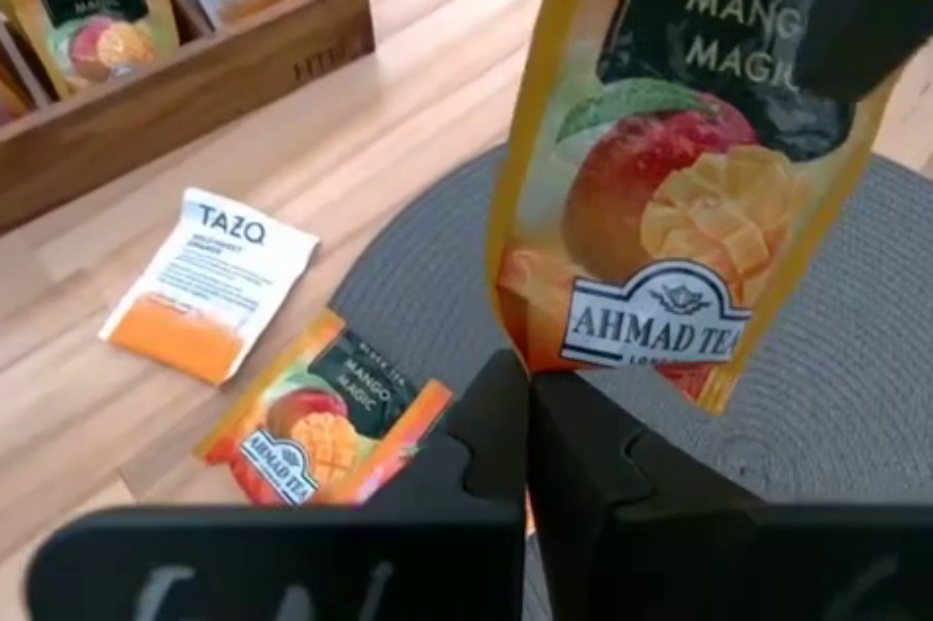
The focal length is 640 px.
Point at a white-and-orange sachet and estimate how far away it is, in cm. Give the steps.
Location: (207, 278)
Endpoints: (164, 362), (256, 211)
Apparent size = √((256 - 164)² + (362 - 211)²) = 177 px
Real size ≈ 7.8 cm
Distance = focal length · real size / apparent size = 640 · 7.8 / 177 = 28.2 cm
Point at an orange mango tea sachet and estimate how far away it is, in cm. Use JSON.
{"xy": [678, 169], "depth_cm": 9.3}
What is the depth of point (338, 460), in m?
0.242
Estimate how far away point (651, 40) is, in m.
0.086
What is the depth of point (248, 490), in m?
0.234
